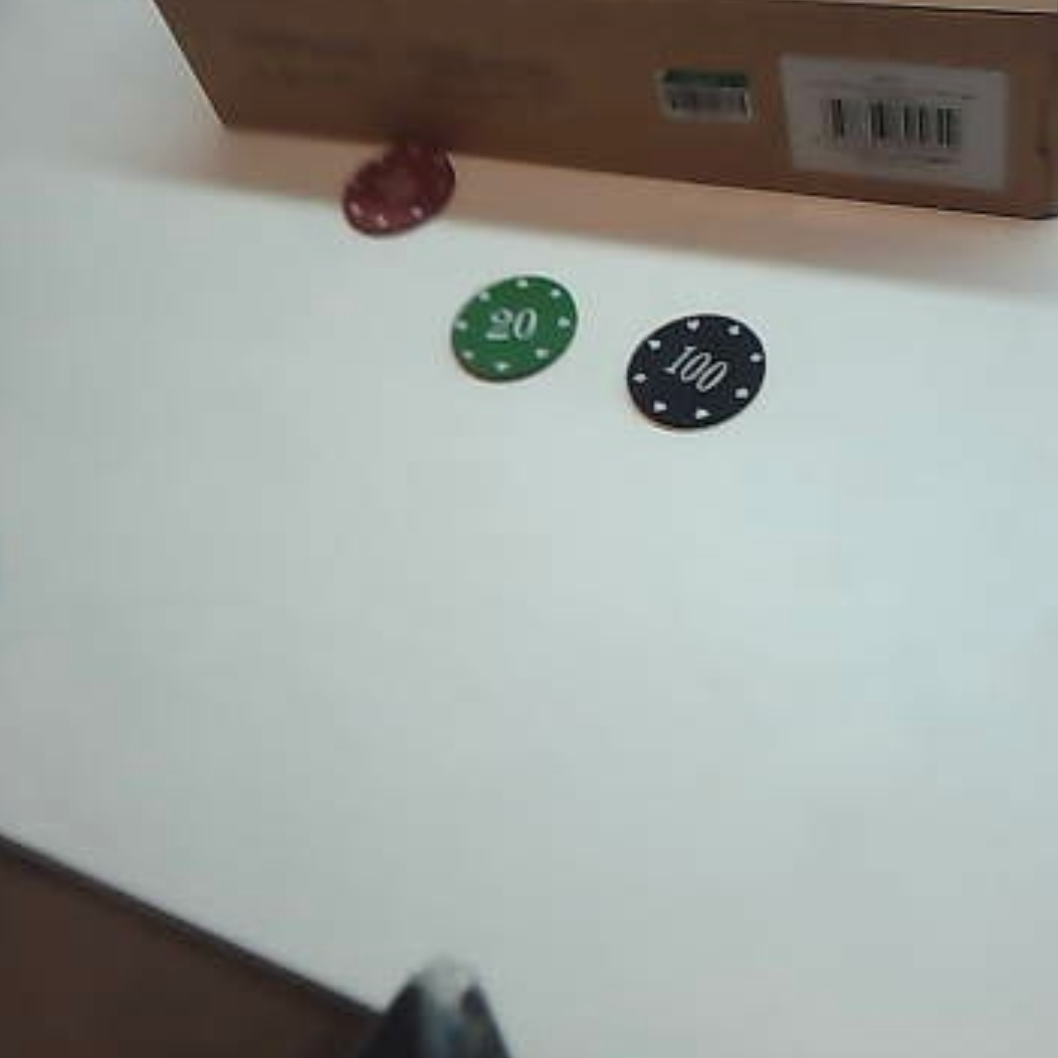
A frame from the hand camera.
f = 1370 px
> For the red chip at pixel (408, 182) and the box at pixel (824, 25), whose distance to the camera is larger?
the red chip
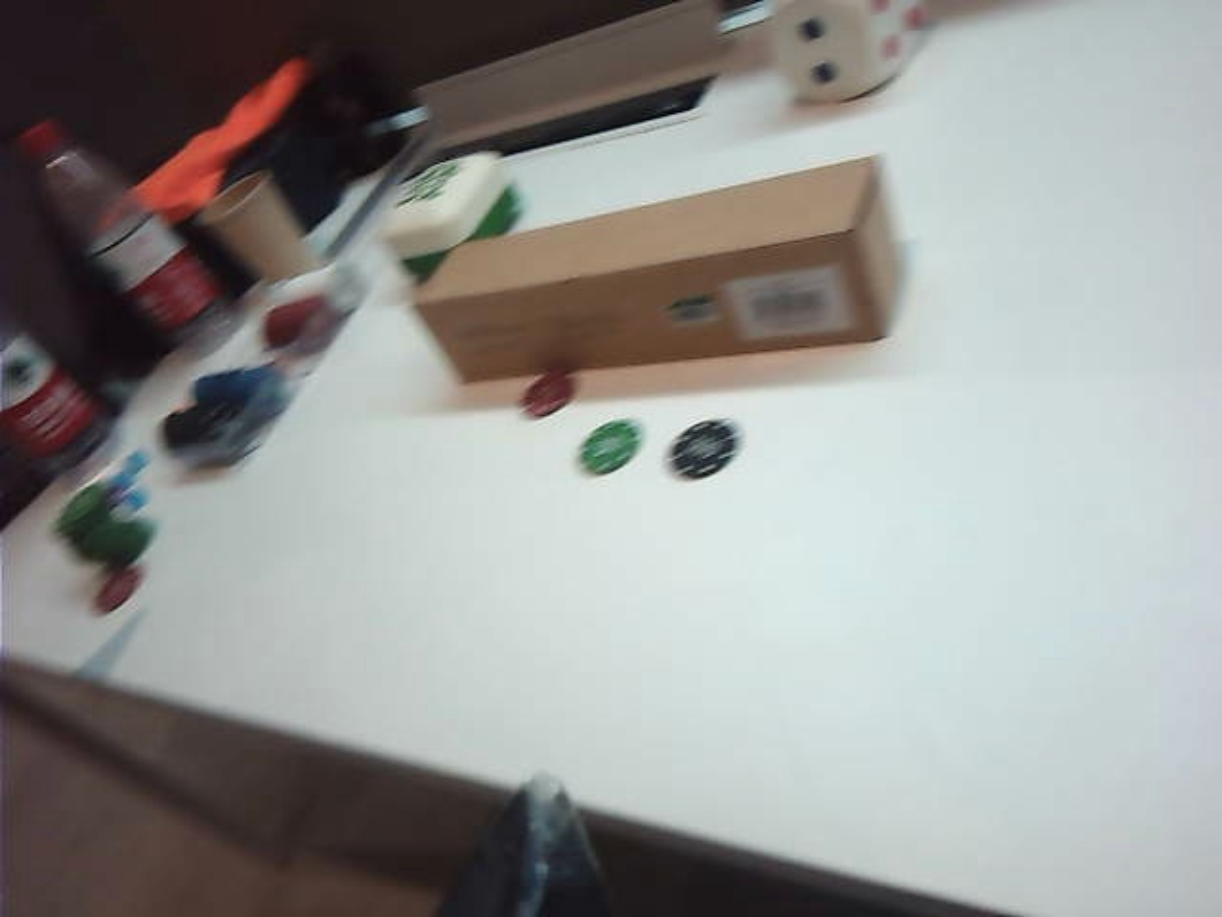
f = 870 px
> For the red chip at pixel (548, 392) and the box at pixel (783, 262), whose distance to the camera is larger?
the red chip
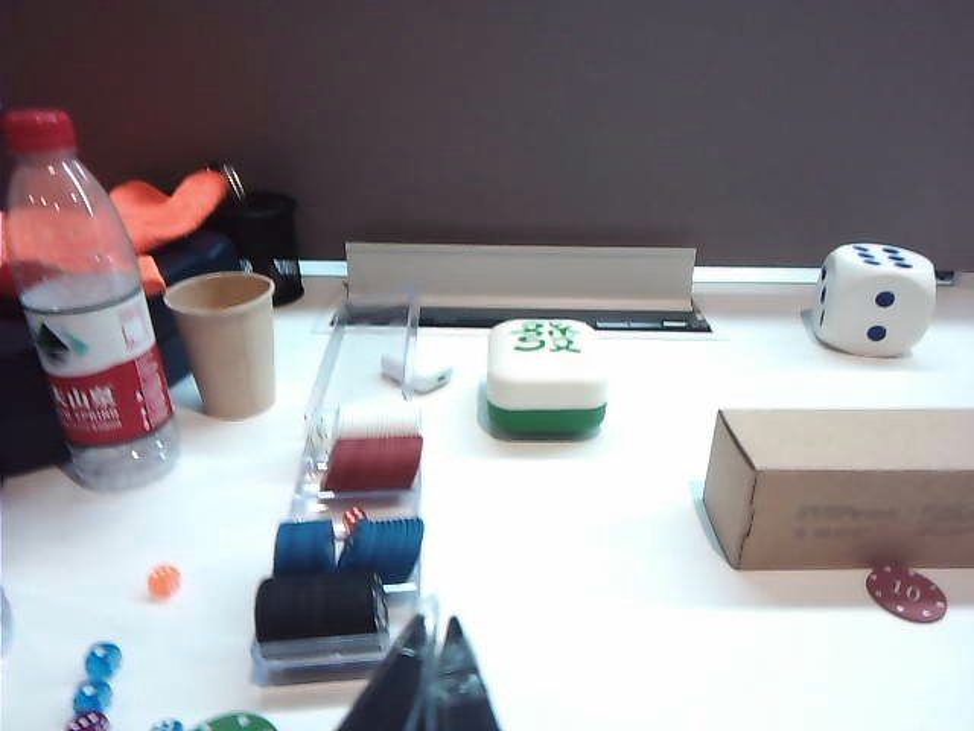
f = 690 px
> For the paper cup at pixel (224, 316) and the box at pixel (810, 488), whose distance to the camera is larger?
the paper cup
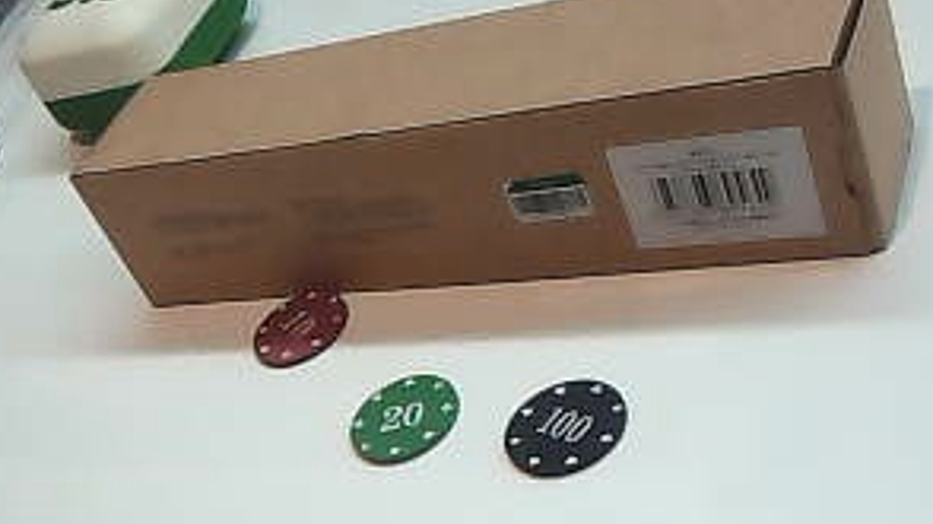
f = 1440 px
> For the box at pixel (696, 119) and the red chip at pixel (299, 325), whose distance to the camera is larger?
the red chip
